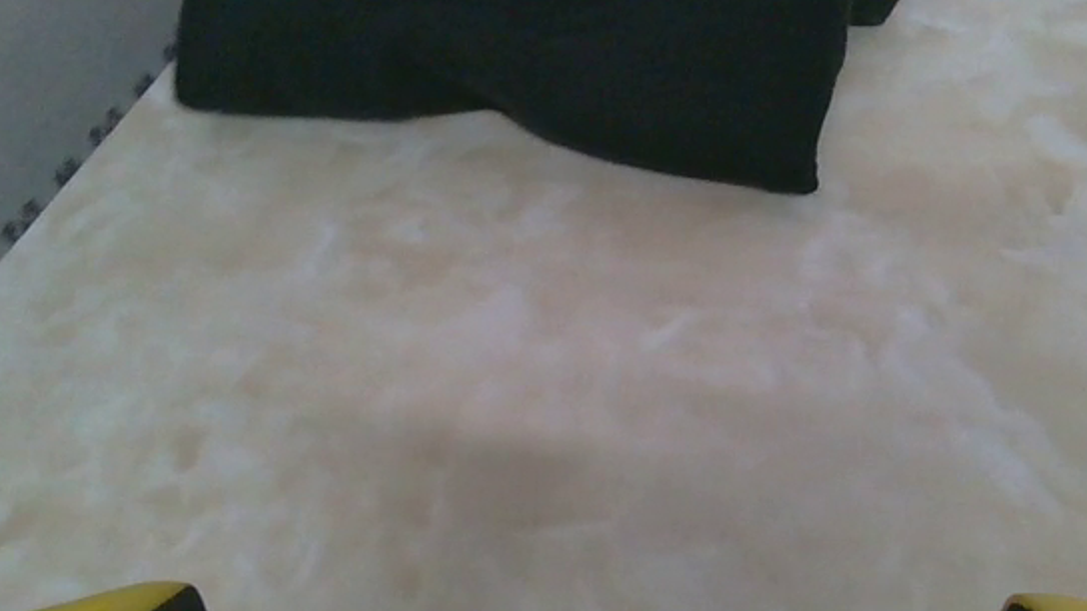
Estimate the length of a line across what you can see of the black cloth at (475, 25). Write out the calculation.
Real size ≈ 22.3 cm
Edge pixels: (180, 25), (848, 25)
Apparent size = 848 - 180 = 668 px
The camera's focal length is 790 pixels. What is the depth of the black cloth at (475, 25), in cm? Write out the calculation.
Distance = focal length · real size / apparent size = 790 · 22.3 / 668 = 26.4 cm
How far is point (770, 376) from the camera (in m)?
0.204
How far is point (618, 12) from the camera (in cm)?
24.6
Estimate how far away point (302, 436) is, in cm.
21.1
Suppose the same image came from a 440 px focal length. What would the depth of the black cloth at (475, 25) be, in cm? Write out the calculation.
Distance = focal length · real size / apparent size = 440 · 22.3 / 668 = 14.7 cm
